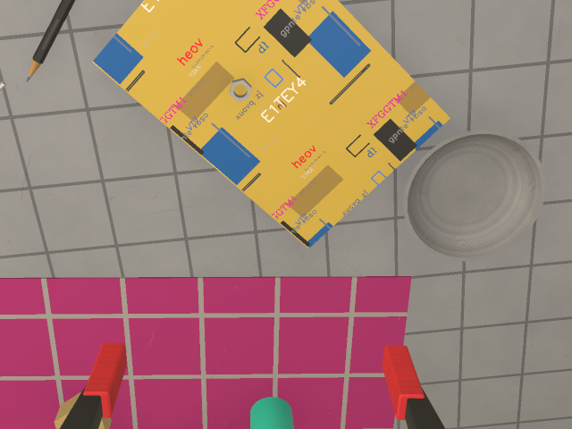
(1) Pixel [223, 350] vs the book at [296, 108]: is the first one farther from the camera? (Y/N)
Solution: Y
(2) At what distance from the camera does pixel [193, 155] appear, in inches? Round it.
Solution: approximately 18 inches
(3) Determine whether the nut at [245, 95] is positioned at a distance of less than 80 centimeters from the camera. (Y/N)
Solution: Y
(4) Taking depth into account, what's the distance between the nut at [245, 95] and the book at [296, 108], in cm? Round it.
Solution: approximately 4 centimeters
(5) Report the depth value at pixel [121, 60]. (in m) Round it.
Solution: approximately 0.42 meters
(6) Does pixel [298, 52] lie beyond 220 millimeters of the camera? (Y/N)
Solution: Y
